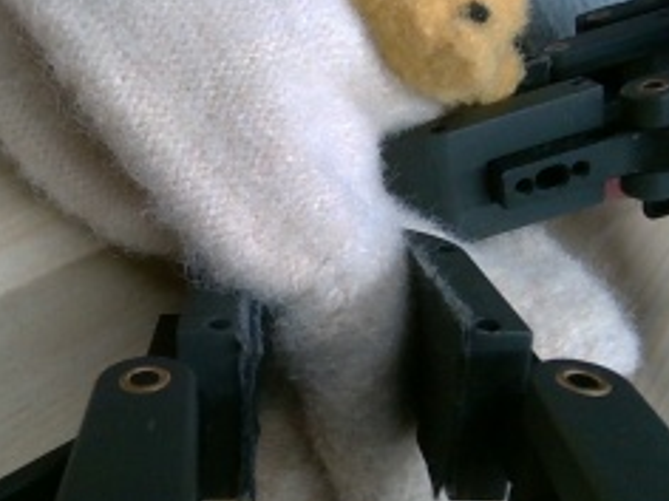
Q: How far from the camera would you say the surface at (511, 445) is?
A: approx. 7.6 centimeters
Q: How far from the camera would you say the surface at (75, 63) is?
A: approx. 7.0 centimeters
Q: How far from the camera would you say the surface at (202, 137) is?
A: approx. 7.4 centimeters
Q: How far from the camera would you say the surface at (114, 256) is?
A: approx. 10.2 centimeters
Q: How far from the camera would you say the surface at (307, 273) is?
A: approx. 8.2 centimeters
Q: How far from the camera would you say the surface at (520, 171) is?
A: approx. 11.3 centimeters
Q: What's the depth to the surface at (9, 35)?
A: approx. 7.9 centimeters
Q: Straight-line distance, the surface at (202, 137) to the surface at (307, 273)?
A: approx. 2.2 centimeters
